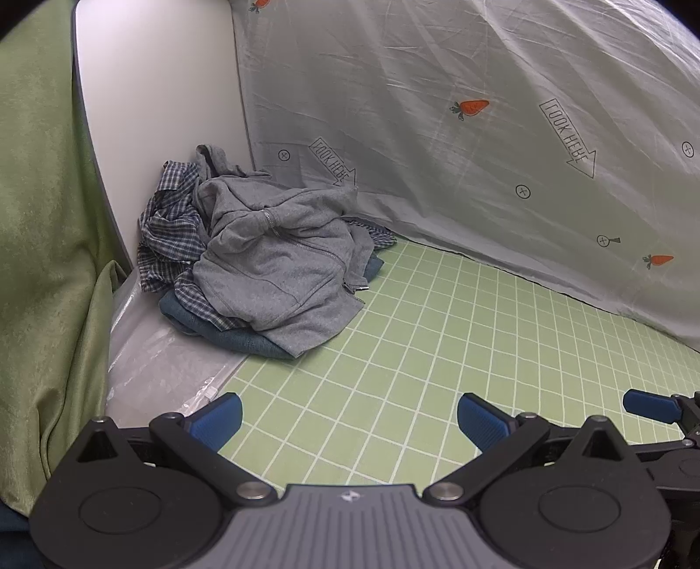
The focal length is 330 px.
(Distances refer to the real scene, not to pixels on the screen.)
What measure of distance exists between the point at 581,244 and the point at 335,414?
52.1cm

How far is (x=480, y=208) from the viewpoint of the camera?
55.8 cm

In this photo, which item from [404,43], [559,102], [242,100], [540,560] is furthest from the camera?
[242,100]

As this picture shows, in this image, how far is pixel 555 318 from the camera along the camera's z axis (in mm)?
490

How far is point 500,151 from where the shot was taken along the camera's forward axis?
1.522 feet

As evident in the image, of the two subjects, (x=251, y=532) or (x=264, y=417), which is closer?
(x=251, y=532)

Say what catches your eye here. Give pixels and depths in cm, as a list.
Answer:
- blue plaid shirt (169, 223): 43.7 cm
- white panel (153, 88): 39.3 cm
- grey zip hoodie (280, 263): 44.1 cm
- carrot-print sheet (481, 131): 45.9 cm
- green grid mat (394, 342): 44.9 cm
- dark teal garment (228, 333): 40.4 cm

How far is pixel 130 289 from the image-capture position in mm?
444

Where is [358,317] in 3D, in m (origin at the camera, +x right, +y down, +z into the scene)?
(0.014, 0.002, 0.479)

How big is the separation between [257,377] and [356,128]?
1.645ft

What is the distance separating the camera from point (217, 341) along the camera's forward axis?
0.41 m

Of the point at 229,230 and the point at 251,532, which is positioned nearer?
the point at 251,532

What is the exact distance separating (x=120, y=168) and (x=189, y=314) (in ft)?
0.94

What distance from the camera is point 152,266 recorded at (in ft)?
1.50

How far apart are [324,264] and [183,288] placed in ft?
0.70

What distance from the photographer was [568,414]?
0.35 meters

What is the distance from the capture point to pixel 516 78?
0.36 metres

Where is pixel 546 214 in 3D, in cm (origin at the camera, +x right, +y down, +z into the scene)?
(35.7, -18.3, 48.9)
